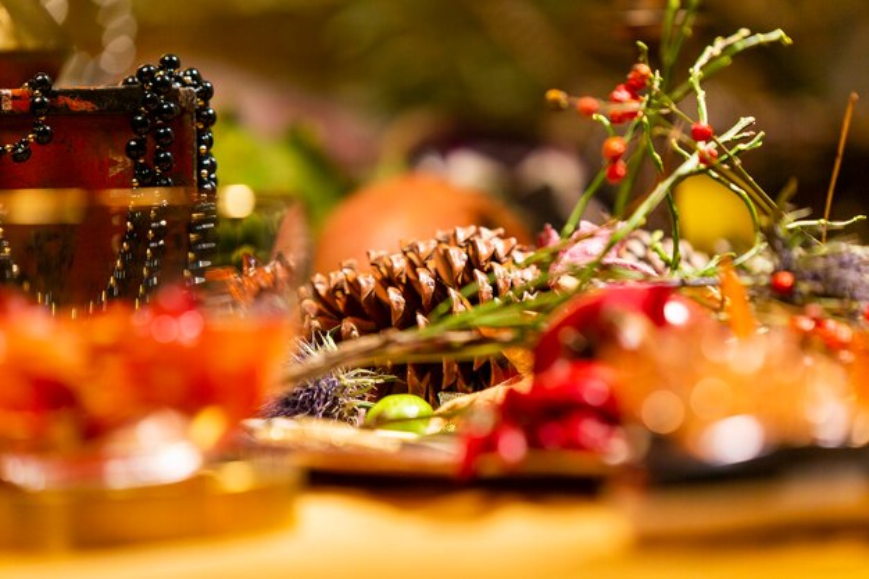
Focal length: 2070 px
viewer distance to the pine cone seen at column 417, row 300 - 840 mm.
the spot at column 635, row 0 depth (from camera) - 950 mm.
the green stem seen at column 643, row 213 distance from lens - 683 mm.
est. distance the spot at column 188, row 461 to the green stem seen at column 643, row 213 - 177 mm.
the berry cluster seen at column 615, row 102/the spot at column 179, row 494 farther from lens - The berry cluster seen at column 615, row 102.
